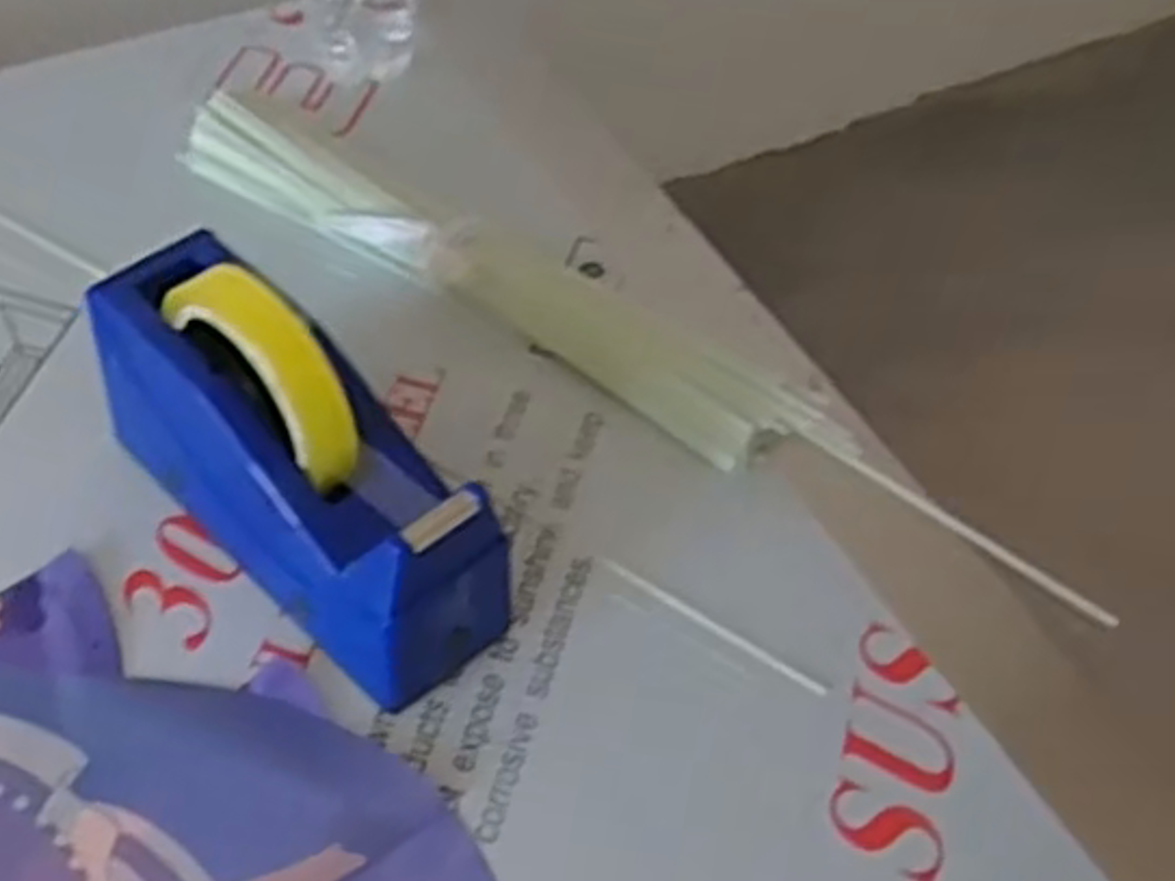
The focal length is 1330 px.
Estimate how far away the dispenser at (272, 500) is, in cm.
54.7
